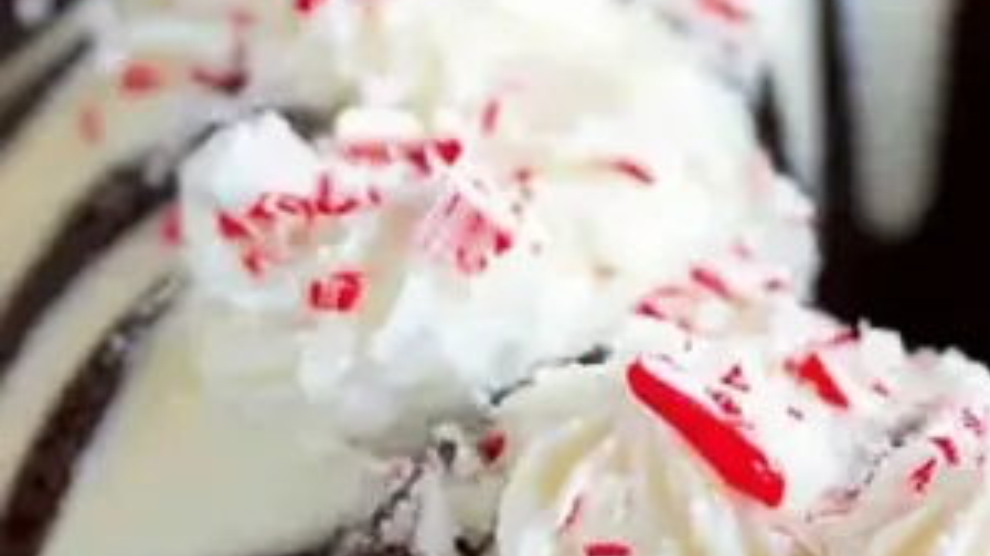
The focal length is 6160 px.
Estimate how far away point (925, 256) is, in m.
0.736
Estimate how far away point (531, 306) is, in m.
0.606
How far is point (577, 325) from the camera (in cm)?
61.0
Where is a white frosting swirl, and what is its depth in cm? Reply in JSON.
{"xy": [412, 259], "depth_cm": 60.3}
